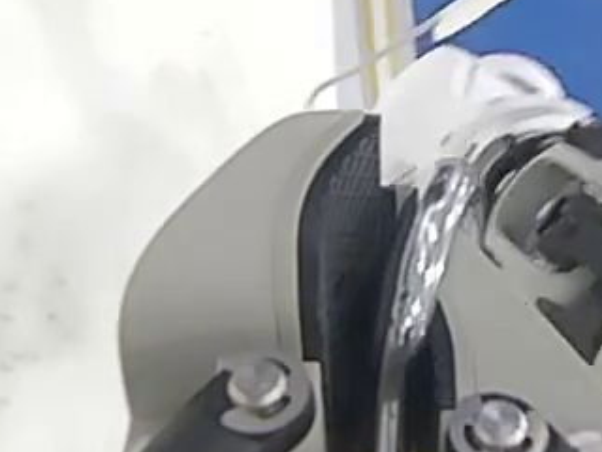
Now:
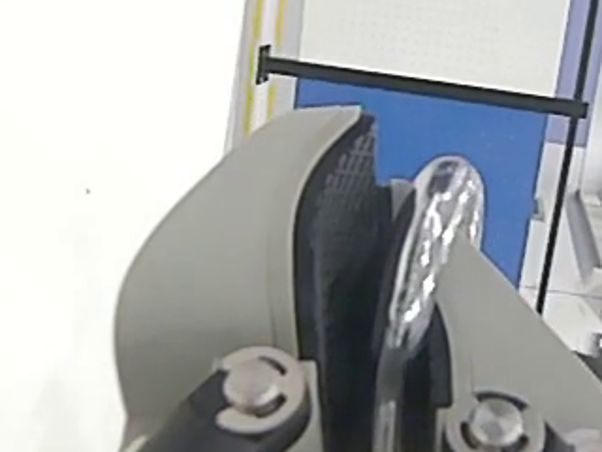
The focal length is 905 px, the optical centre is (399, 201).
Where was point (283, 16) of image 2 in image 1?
out of view
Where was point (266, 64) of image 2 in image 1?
out of view
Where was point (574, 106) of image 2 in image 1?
out of view
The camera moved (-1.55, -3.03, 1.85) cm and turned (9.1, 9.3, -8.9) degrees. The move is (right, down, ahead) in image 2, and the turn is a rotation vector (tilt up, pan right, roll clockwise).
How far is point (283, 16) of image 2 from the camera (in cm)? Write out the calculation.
Same point in image 1: out of view, so can't triangulate
Depth ≈ 296.7 cm
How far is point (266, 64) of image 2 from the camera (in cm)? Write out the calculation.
Same point in image 1: out of view, so can't triangulate
Depth ≈ 299.3 cm
